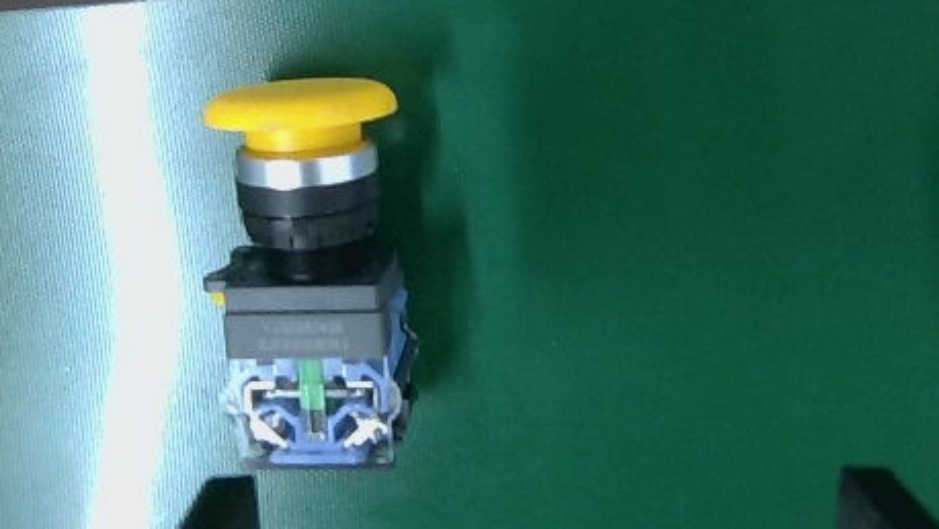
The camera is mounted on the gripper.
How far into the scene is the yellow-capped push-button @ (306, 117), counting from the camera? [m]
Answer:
Around 0.188 meters.
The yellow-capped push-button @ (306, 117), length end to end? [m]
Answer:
Around 0.035 meters long.
